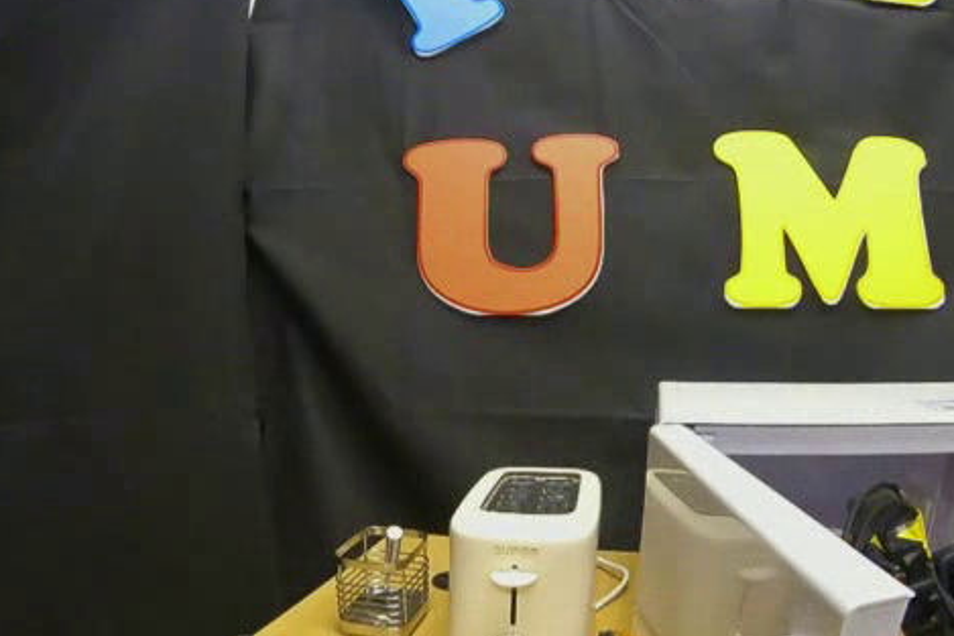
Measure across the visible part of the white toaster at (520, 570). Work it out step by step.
Real size ~ 11.3 cm
Opposite edges: (450, 567), (595, 574)
Size in the image = sqrt((595 - 450)**2 + (574 - 567)**2) = 145 px
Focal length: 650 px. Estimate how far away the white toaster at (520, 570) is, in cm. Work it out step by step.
Distance from the camera = focal length * real size / size in the image = 650 * 11.3 / 145 = 50.7 cm
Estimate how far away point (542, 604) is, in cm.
47.0
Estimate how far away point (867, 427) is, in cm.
42.1
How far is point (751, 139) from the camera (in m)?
0.794
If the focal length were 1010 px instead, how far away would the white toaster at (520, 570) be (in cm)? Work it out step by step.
Distance from the camera = focal length * real size / size in the image = 1010 * 11.3 / 145 = 78.7 cm
